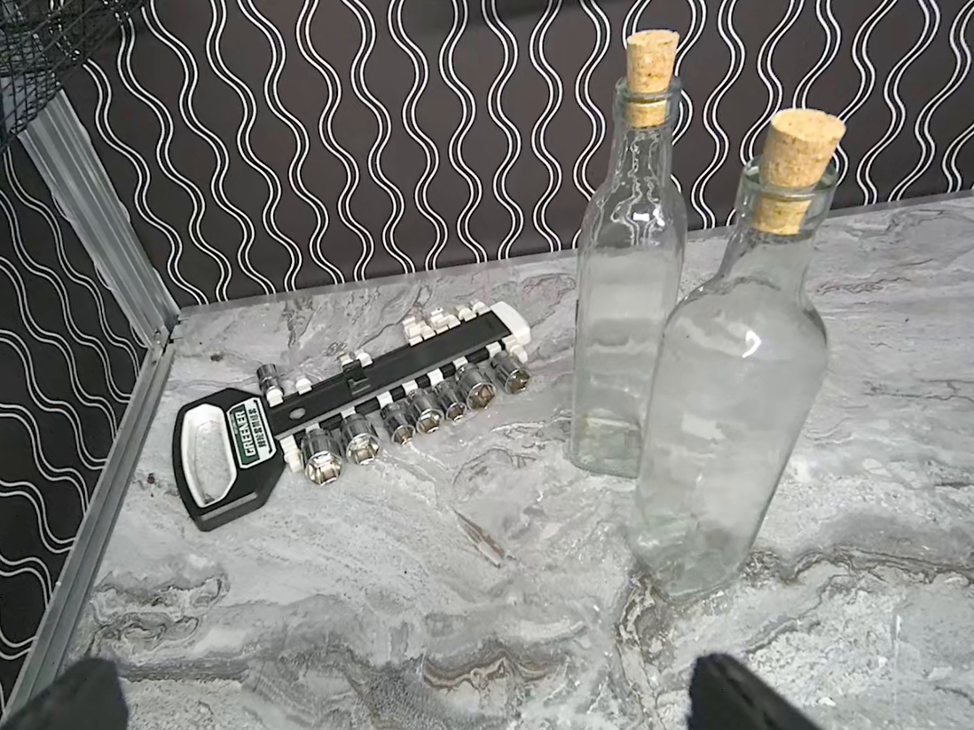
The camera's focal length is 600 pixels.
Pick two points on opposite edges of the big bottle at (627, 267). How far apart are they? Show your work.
Real span: about 27.3 cm
Endpoints: (601, 472), (659, 30)
Span in pixels = sqrt((659 - 601)^2 + (472 - 30)^2) = 446 px
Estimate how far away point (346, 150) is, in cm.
59.2
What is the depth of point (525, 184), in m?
0.618
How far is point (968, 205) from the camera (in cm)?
57.4
